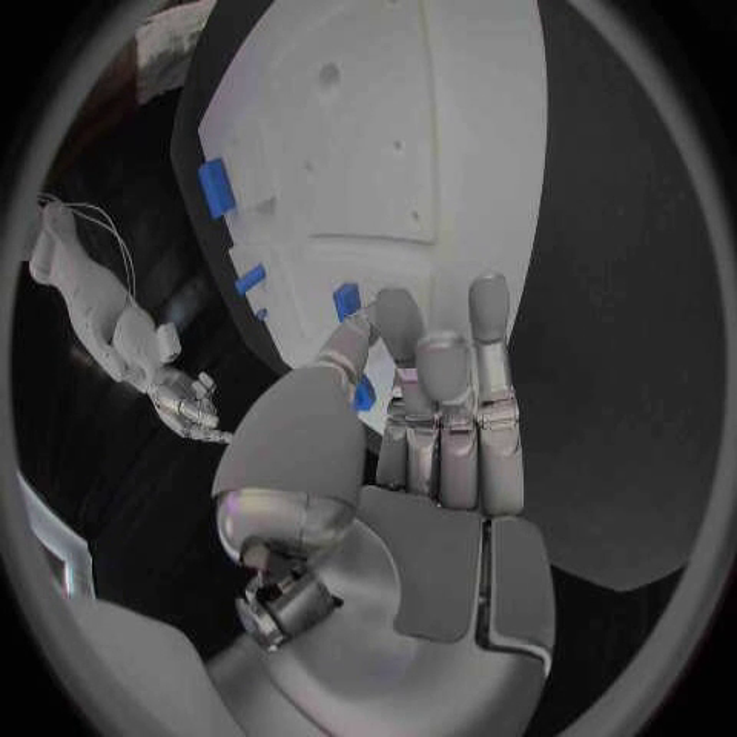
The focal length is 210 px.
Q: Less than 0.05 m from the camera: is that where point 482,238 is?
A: No
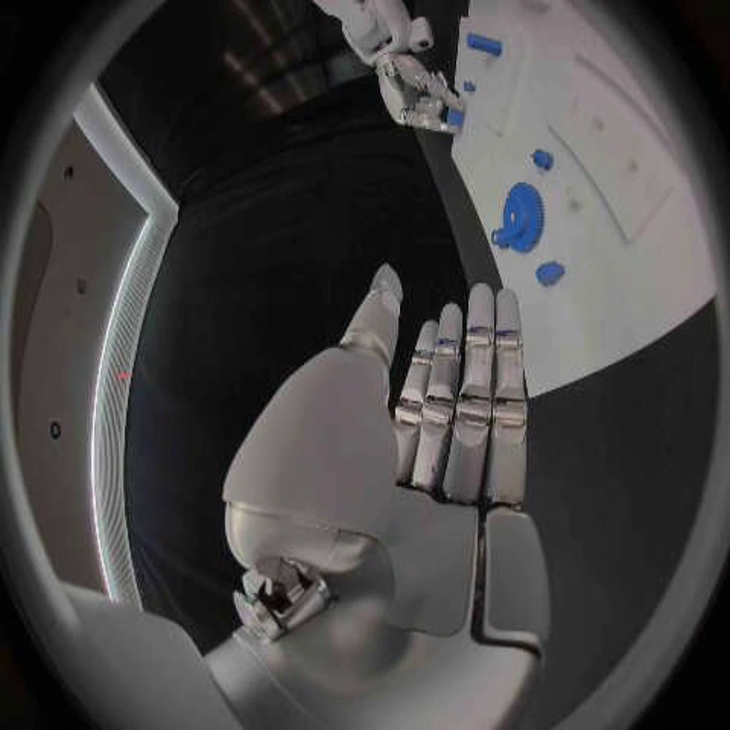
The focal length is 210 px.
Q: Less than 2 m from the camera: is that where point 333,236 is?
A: Yes
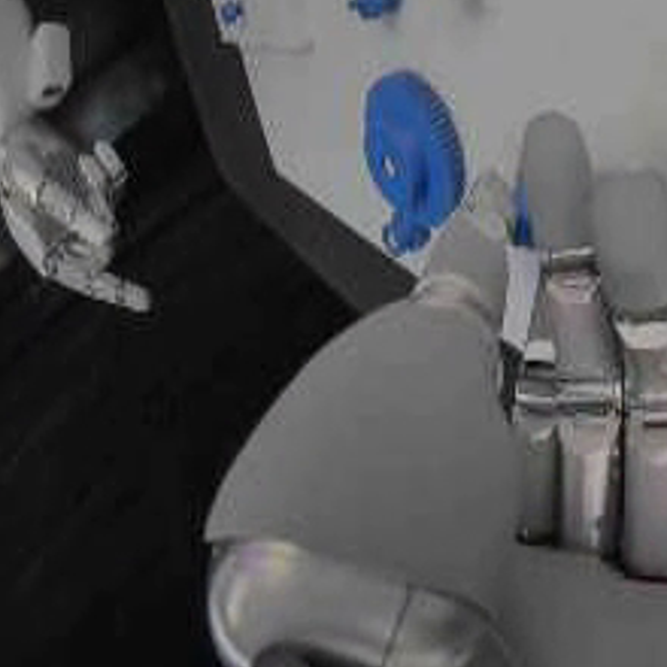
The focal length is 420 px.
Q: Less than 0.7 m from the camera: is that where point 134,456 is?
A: No
